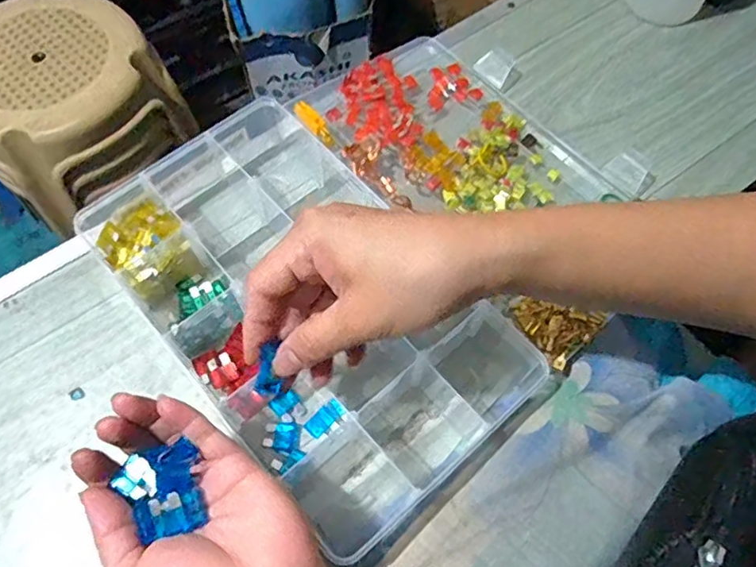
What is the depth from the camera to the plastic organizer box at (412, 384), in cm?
40.1
